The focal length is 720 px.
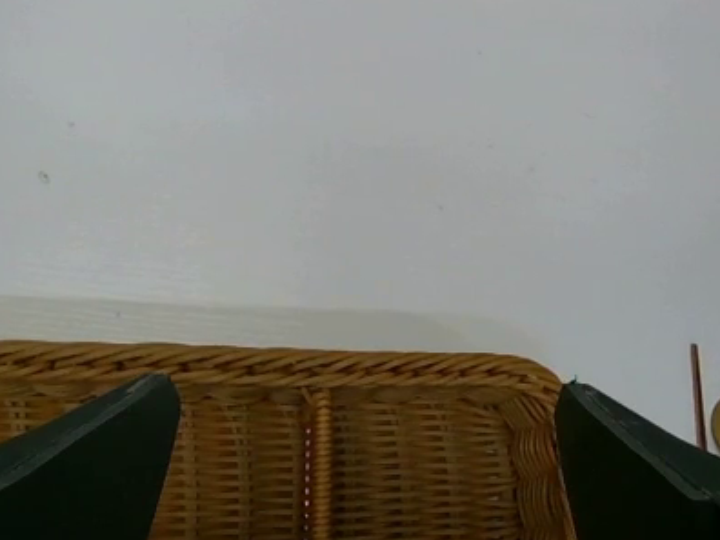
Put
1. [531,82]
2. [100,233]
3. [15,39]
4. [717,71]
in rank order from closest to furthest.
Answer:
1. [100,233]
2. [15,39]
3. [531,82]
4. [717,71]

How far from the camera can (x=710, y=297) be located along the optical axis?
429 mm

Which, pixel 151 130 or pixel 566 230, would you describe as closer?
pixel 151 130

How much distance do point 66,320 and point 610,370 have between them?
295 mm

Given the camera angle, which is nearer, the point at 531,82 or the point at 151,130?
the point at 151,130

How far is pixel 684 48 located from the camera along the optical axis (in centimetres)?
48.3

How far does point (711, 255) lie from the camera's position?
438 mm

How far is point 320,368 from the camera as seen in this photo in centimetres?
31.6

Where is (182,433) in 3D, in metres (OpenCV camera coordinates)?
(-0.085, 0.079, 0.343)

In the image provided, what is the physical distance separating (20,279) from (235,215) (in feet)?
0.366

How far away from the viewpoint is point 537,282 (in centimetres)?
41.1

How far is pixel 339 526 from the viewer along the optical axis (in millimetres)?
345

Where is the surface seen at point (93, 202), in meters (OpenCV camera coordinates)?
(-0.139, -0.035, 0.380)

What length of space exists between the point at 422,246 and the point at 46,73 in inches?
8.84

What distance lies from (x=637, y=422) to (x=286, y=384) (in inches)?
8.53

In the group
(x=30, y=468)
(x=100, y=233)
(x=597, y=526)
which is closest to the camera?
(x=30, y=468)

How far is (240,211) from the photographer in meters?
0.393

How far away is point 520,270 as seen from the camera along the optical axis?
16.21 inches

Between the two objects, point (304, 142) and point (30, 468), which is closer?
point (30, 468)

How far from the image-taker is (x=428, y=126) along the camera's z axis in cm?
42.9

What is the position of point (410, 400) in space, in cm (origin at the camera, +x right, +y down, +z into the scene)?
(2.6, 6.8, 36.5)

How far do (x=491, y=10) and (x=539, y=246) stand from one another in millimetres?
160

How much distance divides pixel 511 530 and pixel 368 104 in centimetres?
25.2
